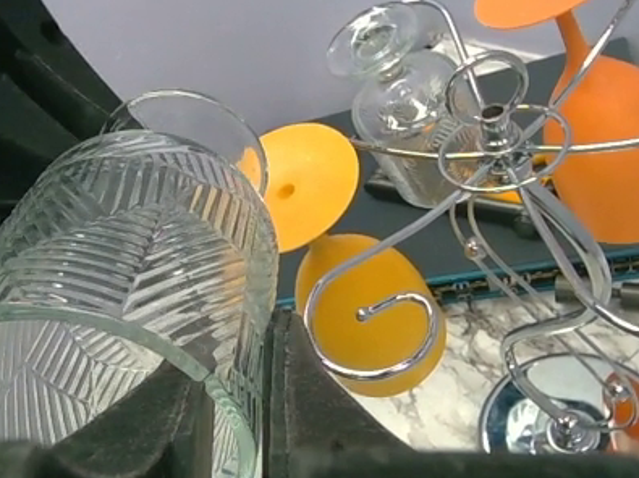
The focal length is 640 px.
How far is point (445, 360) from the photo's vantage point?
594 mm

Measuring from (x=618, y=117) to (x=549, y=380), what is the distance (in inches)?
10.72

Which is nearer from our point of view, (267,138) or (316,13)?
(267,138)

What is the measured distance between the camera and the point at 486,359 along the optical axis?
1.904 feet

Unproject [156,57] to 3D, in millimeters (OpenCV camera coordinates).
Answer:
(-194, -215, 741)

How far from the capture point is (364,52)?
0.346 m

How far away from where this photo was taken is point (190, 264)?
11.9 centimetres

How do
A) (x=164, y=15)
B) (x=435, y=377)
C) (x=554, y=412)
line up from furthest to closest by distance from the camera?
1. (x=164, y=15)
2. (x=435, y=377)
3. (x=554, y=412)

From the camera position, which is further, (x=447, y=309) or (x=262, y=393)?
(x=447, y=309)

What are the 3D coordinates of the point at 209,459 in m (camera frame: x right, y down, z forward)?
(-0.019, 0.039, 0.110)

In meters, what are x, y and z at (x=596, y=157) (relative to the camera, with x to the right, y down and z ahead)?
(0.157, -0.047, 0.372)

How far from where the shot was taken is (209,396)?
10.7cm

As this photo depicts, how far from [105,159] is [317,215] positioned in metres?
0.148

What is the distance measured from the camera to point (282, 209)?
29.5 centimetres

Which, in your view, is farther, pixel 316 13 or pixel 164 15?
pixel 316 13

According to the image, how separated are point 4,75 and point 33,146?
0.022 meters

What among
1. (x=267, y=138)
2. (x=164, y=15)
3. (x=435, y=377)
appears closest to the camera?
(x=267, y=138)

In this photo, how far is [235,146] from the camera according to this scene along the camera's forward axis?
0.635 ft

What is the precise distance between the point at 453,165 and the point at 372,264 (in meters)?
0.081

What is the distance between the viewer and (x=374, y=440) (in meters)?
0.078

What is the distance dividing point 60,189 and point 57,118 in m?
0.071

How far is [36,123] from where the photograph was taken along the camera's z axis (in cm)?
18.4

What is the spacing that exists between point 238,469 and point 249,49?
29.83 inches
